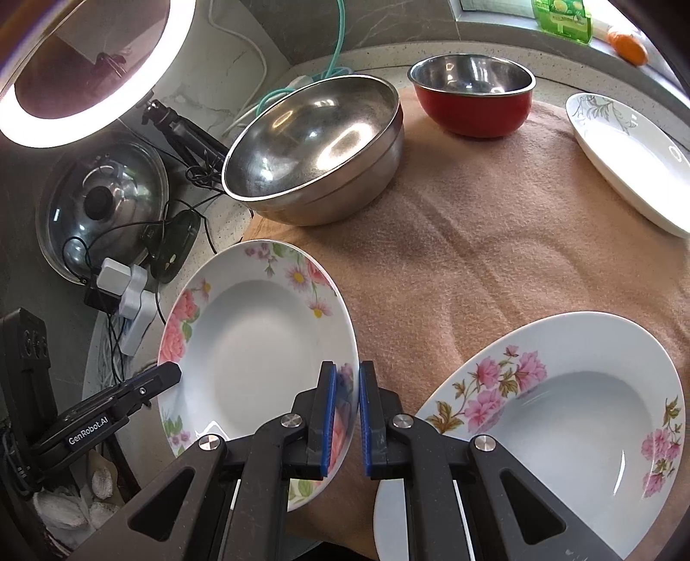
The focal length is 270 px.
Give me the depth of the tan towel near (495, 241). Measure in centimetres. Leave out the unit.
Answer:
15.0
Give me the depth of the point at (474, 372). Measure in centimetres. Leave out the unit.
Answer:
11.3
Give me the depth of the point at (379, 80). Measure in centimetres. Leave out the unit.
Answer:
14.7
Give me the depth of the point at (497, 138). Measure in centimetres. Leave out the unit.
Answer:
17.0
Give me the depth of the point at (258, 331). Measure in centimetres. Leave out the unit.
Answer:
17.9
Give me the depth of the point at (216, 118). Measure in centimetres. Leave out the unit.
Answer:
34.1
